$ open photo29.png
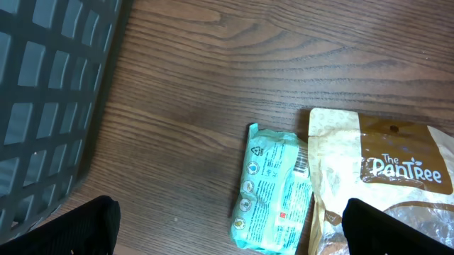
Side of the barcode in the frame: right.
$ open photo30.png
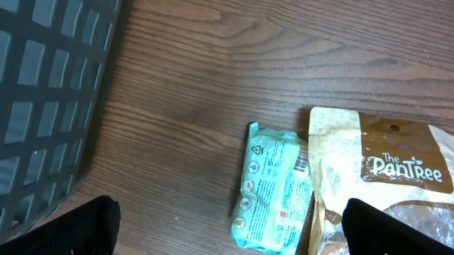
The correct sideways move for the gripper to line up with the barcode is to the right.
